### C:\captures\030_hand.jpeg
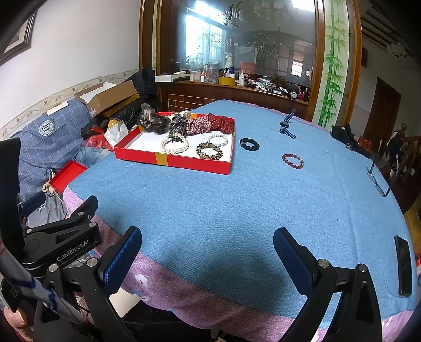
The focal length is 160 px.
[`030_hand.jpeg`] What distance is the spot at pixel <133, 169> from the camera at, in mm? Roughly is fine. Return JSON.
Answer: {"answer_mm": 311}
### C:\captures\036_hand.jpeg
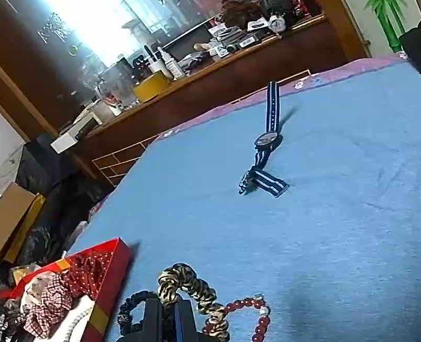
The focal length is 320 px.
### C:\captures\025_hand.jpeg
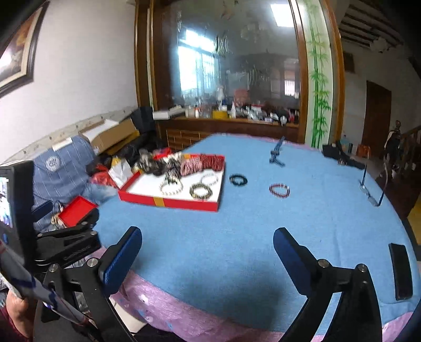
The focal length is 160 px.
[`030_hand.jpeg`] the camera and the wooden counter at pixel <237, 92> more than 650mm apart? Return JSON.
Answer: {"answer": true}
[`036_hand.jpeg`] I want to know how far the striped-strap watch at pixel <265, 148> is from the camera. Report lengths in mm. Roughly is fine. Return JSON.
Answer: {"answer_mm": 463}
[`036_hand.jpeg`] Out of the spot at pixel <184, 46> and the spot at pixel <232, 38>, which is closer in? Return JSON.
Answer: {"answer": "spot at pixel <232, 38>"}
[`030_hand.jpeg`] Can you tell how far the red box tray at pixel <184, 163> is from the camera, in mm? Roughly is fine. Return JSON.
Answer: {"answer_mm": 310}
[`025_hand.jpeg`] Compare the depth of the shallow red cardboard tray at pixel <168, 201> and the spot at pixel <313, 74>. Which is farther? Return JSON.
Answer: {"answer": "spot at pixel <313, 74>"}
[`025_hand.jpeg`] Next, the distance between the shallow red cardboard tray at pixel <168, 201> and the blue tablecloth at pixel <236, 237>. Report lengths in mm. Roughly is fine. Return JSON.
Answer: {"answer_mm": 171}
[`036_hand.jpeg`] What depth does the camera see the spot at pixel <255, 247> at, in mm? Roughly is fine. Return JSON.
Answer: {"answer_mm": 316}
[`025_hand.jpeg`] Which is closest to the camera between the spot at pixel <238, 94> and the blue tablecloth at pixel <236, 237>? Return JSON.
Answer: {"answer": "blue tablecloth at pixel <236, 237>"}
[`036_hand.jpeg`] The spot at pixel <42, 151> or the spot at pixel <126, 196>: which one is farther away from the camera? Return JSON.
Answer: {"answer": "spot at pixel <42, 151>"}
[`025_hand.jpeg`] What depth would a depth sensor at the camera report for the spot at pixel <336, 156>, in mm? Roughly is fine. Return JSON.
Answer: {"answer_mm": 603}
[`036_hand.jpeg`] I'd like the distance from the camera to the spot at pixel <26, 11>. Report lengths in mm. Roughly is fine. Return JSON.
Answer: {"answer_mm": 1120}
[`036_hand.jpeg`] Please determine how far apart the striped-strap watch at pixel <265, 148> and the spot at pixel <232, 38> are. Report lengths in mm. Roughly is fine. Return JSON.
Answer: {"answer_mm": 451}
